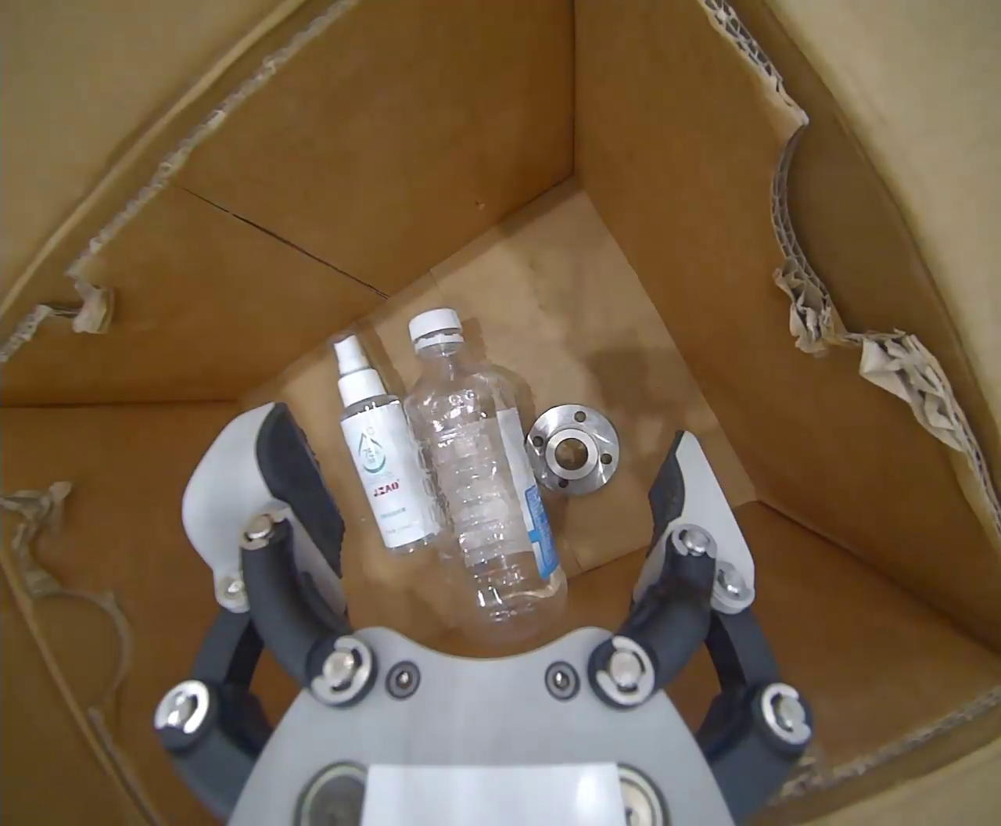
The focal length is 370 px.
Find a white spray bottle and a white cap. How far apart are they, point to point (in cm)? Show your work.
White spray bottle: at (384, 448), depth ≈ 22.0 cm
White cap: at (439, 319), depth ≈ 21.4 cm
Offset across the image ≈ 8.2 cm
Depth offset = 22.0 - 21.4 = 0.6 cm
Straight-line distance = sqrt(offset across the image^2 + depth offset^2) = sqrt(8.2^2 + 0.6^2) = 8.2 cm
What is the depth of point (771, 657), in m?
0.070
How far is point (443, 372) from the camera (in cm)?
21.1
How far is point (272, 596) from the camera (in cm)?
6.8
